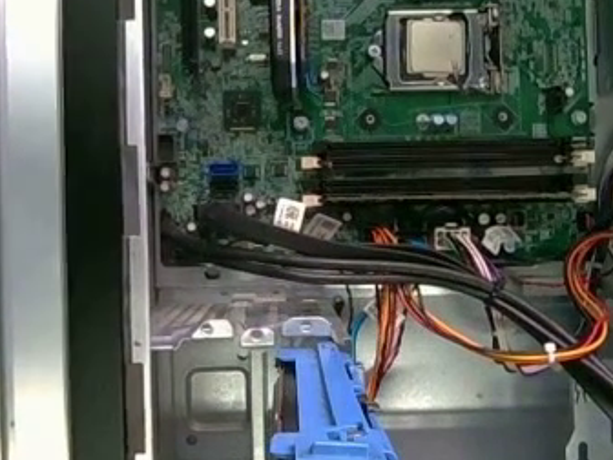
Q1. Quick one: pixel (x=411, y=442) nearer the lens than pixel (x=143, y=236)?
a. No
b. Yes
A1. a

Q2. Quick one: pixel (x=550, y=110) nearer the lens than pixel (x=446, y=331)?
a. Yes
b. No
A2. b

Q3. Judge whether pixel (x=155, y=329) lies more than 41 centimetres away from the camera.
a. Yes
b. No
A3. b

Q4. Estimate the distance from the camera to pixel (x=413, y=309).
a. 18.3 centimetres
b. 34.5 centimetres
A4. b

